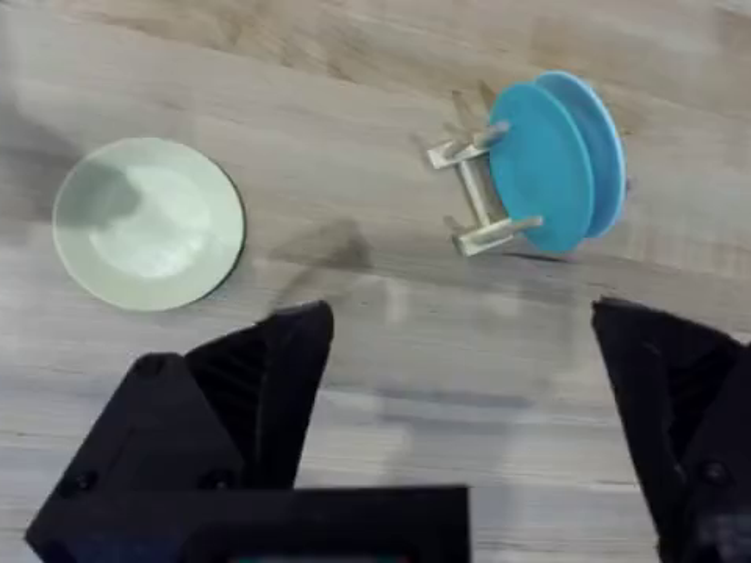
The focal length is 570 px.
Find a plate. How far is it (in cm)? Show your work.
Position in the image: (147, 211)
Edge pixels: (148, 138), (148, 310)
Apparent size = 310 - 138 = 172 px
Actual size ~ 11.4 cm
Depth = focal length * actual size / apparent size = 570 * 11.4 / 172 = 37.8 cm
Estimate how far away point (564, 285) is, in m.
0.457
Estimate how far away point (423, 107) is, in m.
0.429
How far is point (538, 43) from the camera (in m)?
0.451
